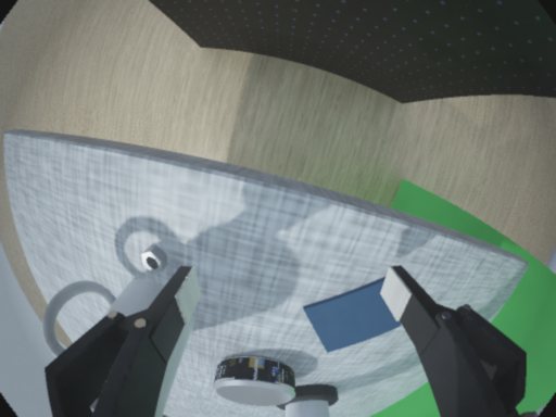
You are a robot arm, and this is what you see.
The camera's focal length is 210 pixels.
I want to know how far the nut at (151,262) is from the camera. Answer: roughly 122 millimetres
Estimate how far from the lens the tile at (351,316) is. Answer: roughly 139 millimetres
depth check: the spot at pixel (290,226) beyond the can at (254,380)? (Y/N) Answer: N
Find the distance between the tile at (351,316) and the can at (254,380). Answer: roughly 102 millimetres
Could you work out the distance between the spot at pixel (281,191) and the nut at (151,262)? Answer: roughly 102 millimetres
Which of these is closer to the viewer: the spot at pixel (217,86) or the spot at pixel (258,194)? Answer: the spot at pixel (258,194)
